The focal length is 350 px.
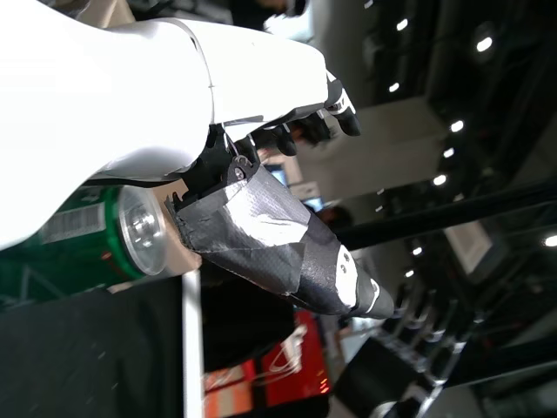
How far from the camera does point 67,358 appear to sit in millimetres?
284

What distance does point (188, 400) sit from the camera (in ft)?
1.585

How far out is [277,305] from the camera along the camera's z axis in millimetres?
1729

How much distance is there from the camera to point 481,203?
0.722 metres

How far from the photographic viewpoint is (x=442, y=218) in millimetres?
722

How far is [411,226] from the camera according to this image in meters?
0.722

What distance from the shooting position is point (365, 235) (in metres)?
0.719

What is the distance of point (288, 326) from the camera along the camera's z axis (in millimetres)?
1683
